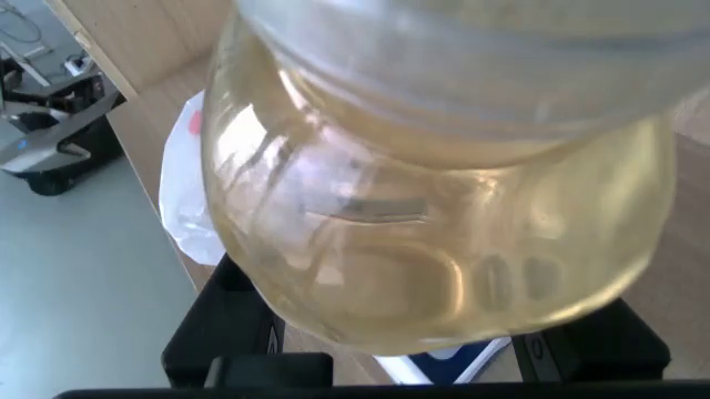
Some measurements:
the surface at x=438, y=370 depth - 9.8 inches
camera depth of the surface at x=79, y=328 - 43.8 inches
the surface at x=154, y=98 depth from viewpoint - 23.8 inches
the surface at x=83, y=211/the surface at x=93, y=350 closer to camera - the surface at x=93, y=350
